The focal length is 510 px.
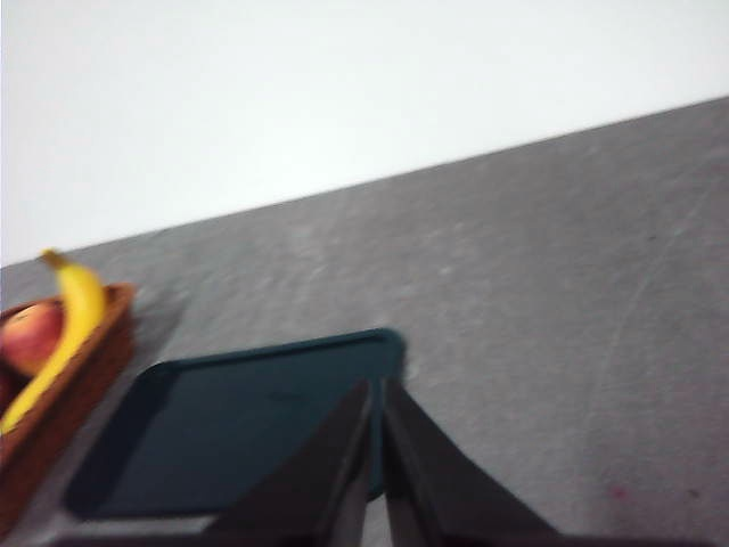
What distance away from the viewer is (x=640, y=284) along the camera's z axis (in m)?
0.41

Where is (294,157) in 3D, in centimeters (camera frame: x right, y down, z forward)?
(-11.4, -16.5, 74.1)

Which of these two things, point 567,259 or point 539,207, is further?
point 539,207

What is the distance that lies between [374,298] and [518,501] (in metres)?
0.43

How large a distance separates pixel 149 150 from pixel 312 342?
1.541 ft

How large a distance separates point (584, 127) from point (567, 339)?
1.301 ft

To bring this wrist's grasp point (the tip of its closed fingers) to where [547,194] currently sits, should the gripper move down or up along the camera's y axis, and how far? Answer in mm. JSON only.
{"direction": "up", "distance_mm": 116}

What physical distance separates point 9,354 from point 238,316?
0.22m

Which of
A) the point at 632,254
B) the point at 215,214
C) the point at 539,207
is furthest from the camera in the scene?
the point at 215,214

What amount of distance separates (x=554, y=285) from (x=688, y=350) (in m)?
0.12

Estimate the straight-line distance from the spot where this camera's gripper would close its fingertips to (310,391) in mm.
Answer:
307

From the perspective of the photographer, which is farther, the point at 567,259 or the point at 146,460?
the point at 567,259

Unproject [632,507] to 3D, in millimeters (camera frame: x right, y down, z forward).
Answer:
(139, 126, 276)

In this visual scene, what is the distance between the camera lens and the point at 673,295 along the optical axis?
1.288ft

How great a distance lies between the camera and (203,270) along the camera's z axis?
0.67 m

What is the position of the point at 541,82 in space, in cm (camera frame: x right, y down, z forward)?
(21.2, -23.9, 65.0)

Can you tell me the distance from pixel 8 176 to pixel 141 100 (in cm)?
28.0

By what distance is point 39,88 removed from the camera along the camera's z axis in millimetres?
723

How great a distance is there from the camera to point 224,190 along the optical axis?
78.2cm

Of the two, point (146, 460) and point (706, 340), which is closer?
point (706, 340)

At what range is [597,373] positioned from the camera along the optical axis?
355 millimetres

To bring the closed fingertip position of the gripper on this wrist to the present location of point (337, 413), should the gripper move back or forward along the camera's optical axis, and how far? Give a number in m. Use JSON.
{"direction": "back", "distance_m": 0.021}

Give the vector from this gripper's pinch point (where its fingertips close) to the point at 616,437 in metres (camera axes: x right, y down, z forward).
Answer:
(0.146, 0.070, 0.189)

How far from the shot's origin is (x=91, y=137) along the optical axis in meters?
0.76

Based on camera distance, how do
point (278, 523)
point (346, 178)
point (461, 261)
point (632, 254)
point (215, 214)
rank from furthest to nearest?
point (215, 214) > point (346, 178) > point (461, 261) > point (632, 254) > point (278, 523)

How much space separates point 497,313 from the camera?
0.43 metres

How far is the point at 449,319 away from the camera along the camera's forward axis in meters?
0.45
